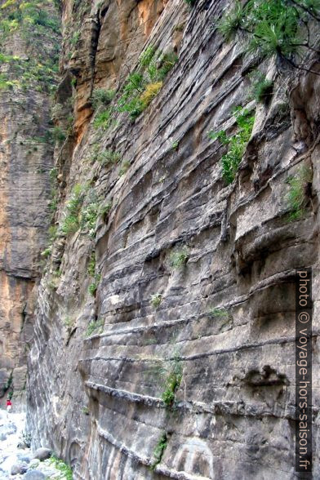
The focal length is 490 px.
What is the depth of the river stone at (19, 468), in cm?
1108.2
